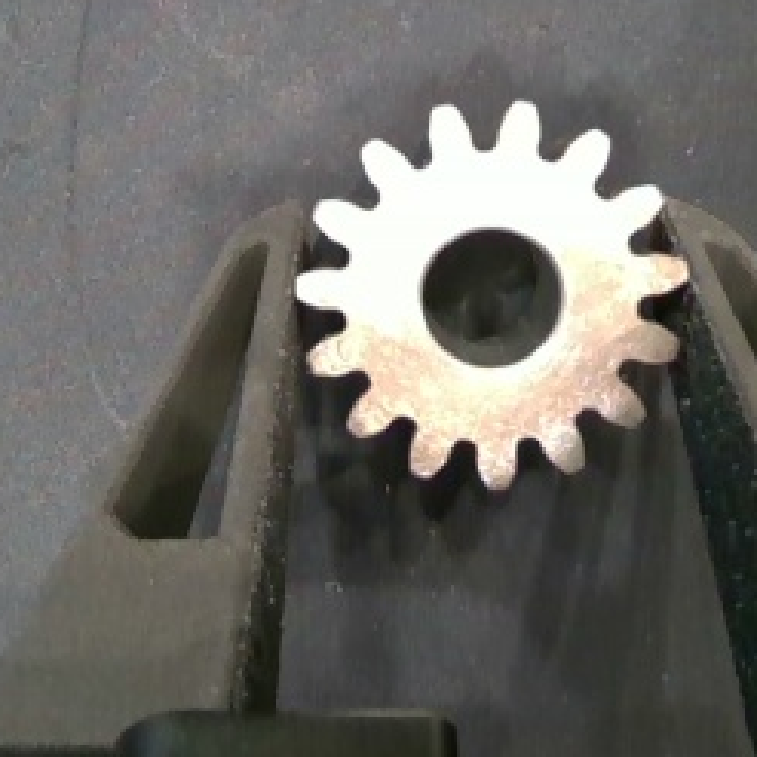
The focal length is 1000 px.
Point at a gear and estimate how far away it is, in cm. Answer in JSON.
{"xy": [488, 289], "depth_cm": 12.9}
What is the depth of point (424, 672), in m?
0.14
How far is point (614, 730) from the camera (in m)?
0.14
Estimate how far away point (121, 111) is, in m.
0.13
